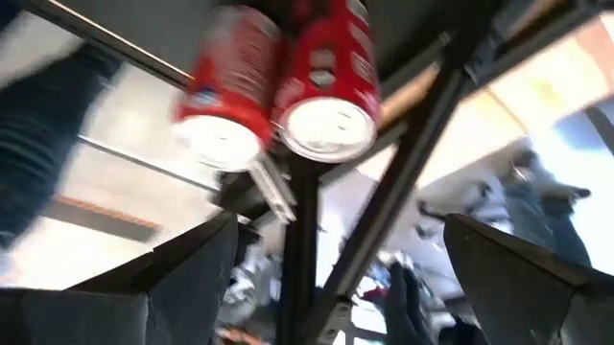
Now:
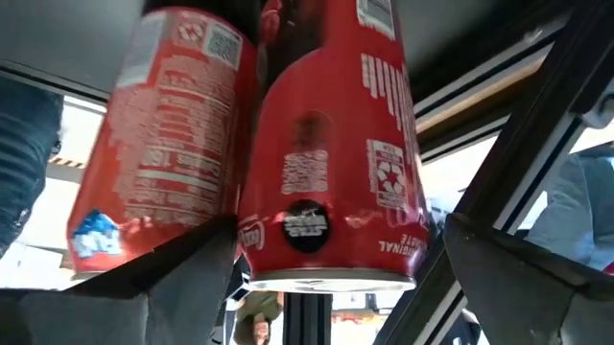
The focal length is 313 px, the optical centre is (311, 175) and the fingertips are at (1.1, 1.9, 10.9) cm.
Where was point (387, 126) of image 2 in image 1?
[361, 51]
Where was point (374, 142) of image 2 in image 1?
[355, 53]
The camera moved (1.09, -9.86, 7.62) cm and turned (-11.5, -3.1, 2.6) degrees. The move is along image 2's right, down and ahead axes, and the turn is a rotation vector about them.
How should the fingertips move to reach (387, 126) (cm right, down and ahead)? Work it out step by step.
In image 1: (361, 51)
Lens distortion: small
Corrected for the turn = (361, 51) rotated by (11.5, 3.1, -2.6) degrees = (377, -34)
Parallax in y = -34 - 126 = -160 px
Pixels from centre = -34 - 175 = -209 px
Depth = (focal length × move down - pixels from centre × move ahead) / parallax = (313 × (-9.86) - (-209) × 7.62) / (-160) = (-3086.18 - (-1592.58)) / (-160) = -1493.6 / (-160) = 9.3 cm
Right of the camera = (x - centre x) × depth / focal length = (387 - 311) × 9.3 / 313 = 2.3 cm
Down from the camera = (y - centre y) × depth / focal length = (126 - 175) × 9.3 / 313 = -1.5 cm
Offset = (right, down, depth) - fingertips = (2.3, -1.5, 9.3) - (1.1, 1.9, 10.9) = (1.2, -3.4, -1.6) cm
Between the fingers? no
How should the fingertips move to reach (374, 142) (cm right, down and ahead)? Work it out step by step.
In image 1: (355, 53)
Lens distortion: small
Corrected for the turn = (355, 53) rotated by (11.5, 3.1, -2.6) degrees = (370, -31)
Parallax in y = -31 - 142 = -173 px
Pixels from centre = -31 - 175 = -206 px
Depth = (focal length × move down - pixels from centre × move ahead) / parallax = (313 × (-9.86) - (-206) × 7.62) / (-173) = (-3086.18 - (-1569.72)) / (-173) = -1516.46 / (-173) = 8.8 cm
Right of the camera = (x - centre x) × depth / focal length = (374 - 311) × 8.8 / 313 = 1.8 cm
Down from the camera = (y - centre y) × depth / focal length = (142 - 175) × 8.8 / 313 = -0.9 cm
Offset = (right, down, depth) - fingertips = (1.8, -0.9, 8.8) - (1.1, 1.9, 10.9) = (0.7, -2.8, -2.1) cm
Between the fingers? no
